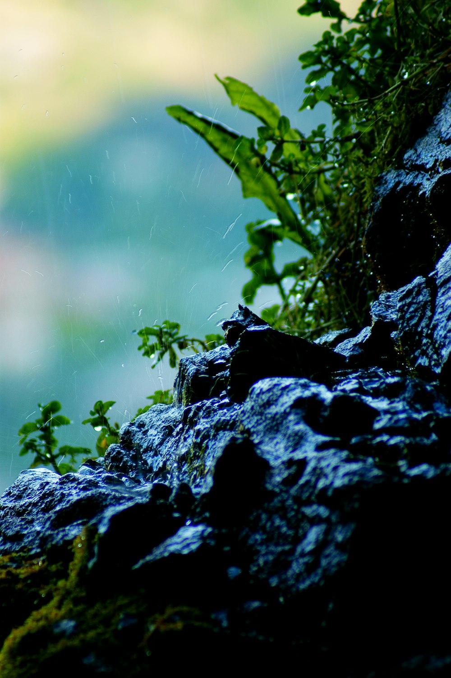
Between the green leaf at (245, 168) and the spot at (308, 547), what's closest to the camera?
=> The spot at (308, 547)
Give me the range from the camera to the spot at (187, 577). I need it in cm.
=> Approximately 26.1 cm
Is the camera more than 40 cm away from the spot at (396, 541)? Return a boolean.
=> False
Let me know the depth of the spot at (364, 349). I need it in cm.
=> Approximately 36.2 cm
